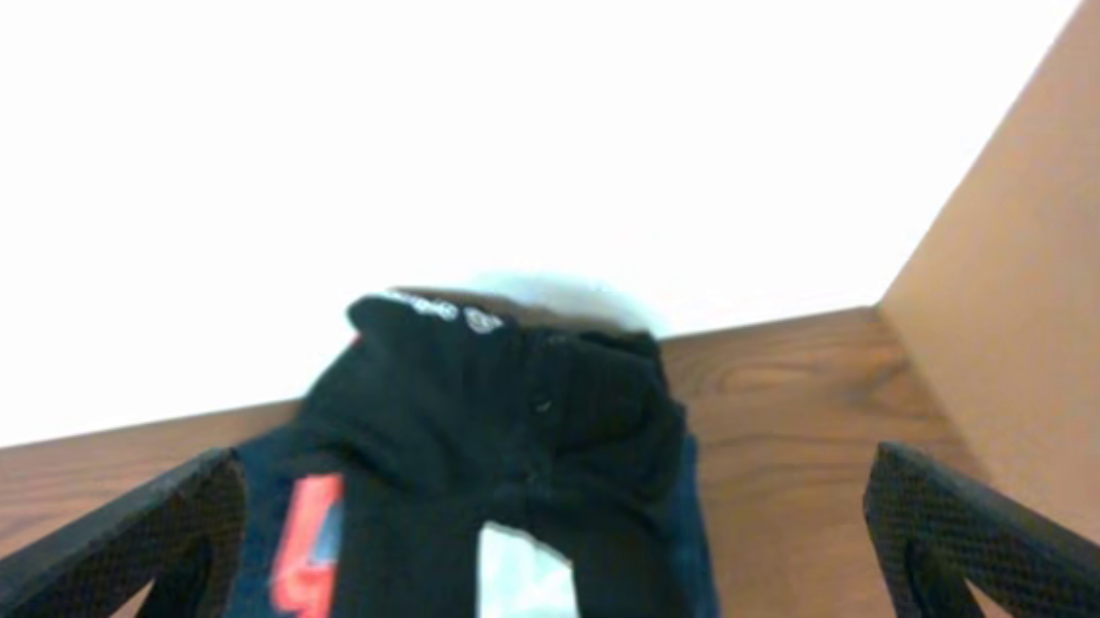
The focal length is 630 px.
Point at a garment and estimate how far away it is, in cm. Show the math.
Pixel: (481, 420)
Edge pixels: (290, 455), (679, 455)
Span in the image = 679 - 290 = 389 px
True span ≈ 23.7 cm
Depth = focal length · true span / span in the image = 630 · 23.7 / 389 = 38.4 cm
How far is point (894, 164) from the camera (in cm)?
47.5
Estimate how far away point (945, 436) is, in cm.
53.4
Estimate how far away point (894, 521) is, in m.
0.085
